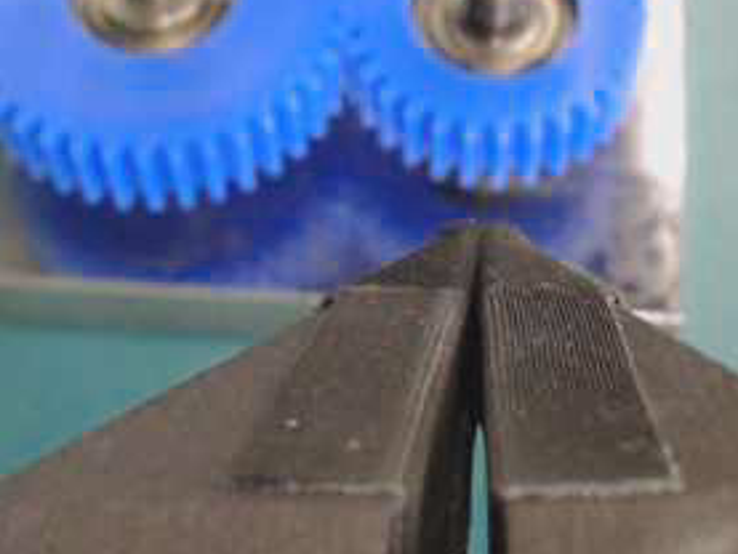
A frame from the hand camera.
> depth of the surface at column 558, row 193
I need it in inches. Format: JSON
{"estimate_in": 14.9}
> please estimate depth for the surface at column 163, row 19
I need it in inches. Format: JSON
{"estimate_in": 13.7}
> Let me know the depth of the surface at column 65, row 3. I need it in inches. Format: JSON
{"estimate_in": 13.8}
